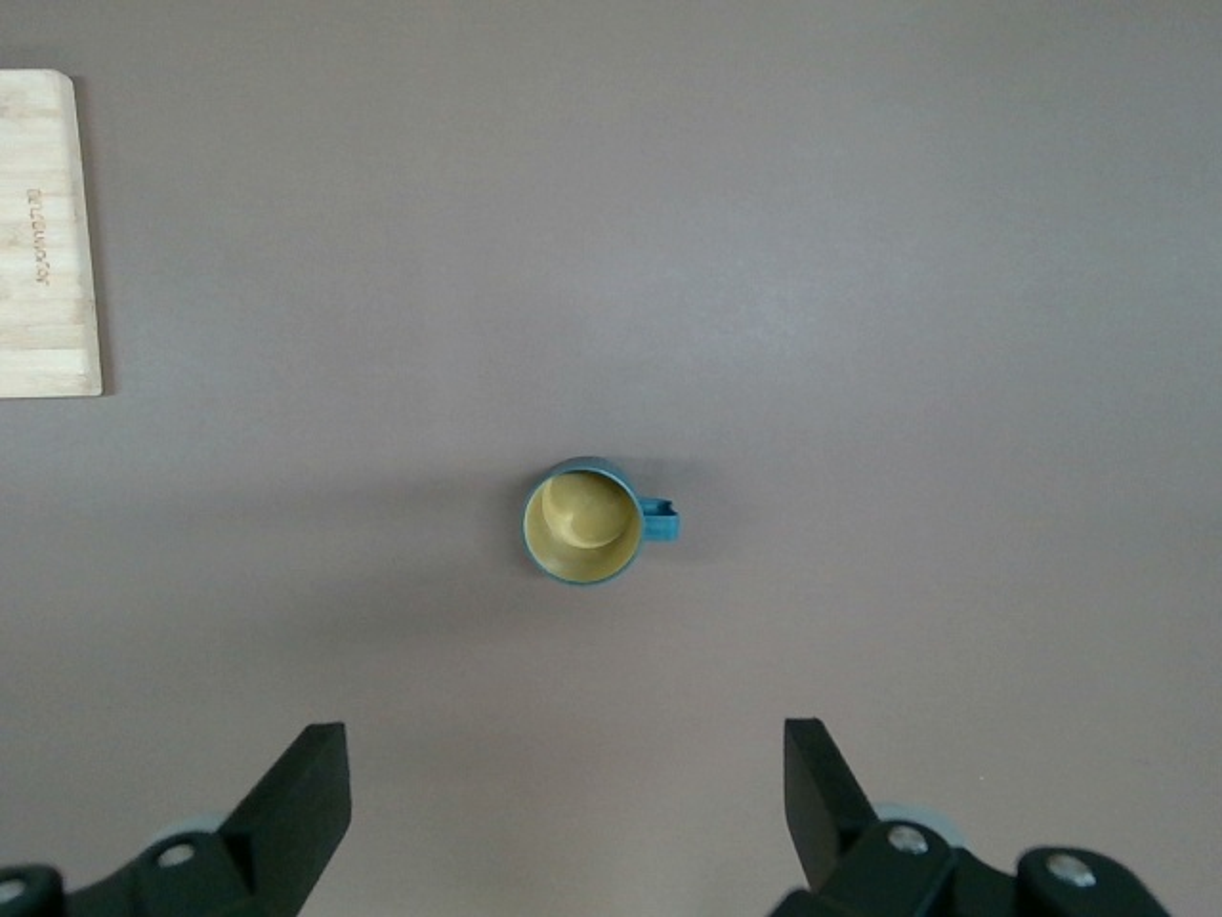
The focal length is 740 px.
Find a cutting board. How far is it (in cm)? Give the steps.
Pixel: (48, 310)
Endpoints: (50, 71), (50, 396)
Size in the image = 396 - 71 = 325 px
Actual size ≈ 23.8 cm
Distance from the camera = focal length · actual size / size in the image = 740 · 23.8 / 325 = 54.2 cm
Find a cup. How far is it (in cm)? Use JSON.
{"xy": [587, 524], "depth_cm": 57.8}
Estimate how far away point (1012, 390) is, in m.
0.571
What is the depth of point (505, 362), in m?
0.570
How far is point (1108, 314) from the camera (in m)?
0.565
